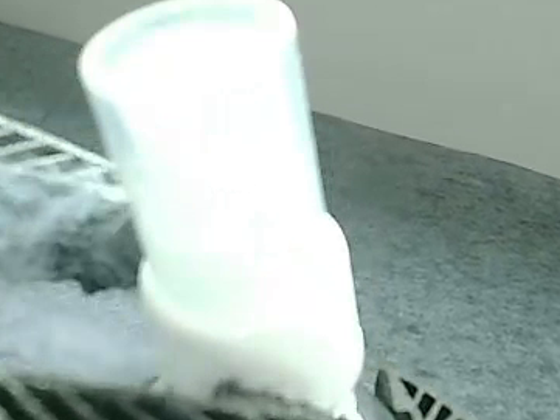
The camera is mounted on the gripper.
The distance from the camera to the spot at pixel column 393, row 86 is 18.6 in.
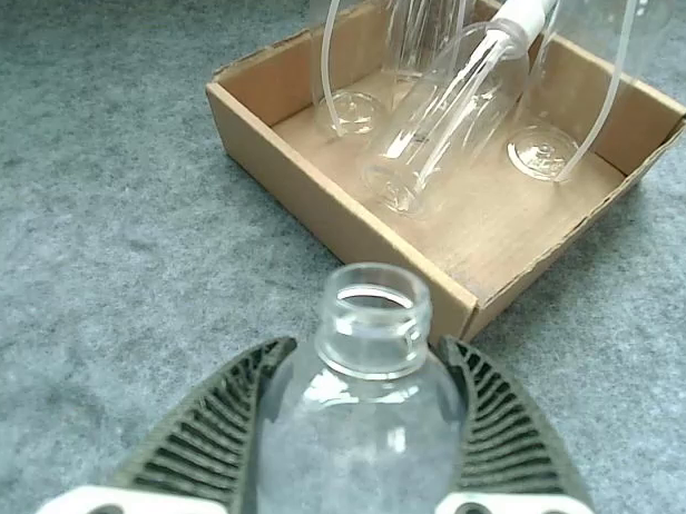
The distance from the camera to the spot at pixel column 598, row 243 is 9.1 in.
